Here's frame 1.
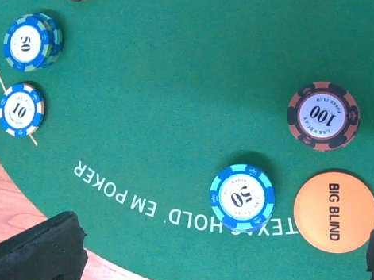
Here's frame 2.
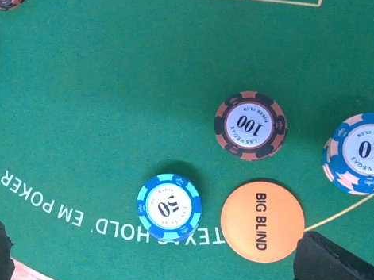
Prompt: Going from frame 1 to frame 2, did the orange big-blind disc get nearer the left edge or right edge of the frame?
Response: left edge

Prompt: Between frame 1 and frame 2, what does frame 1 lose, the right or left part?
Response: right

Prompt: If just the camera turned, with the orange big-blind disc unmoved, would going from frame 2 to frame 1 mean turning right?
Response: no

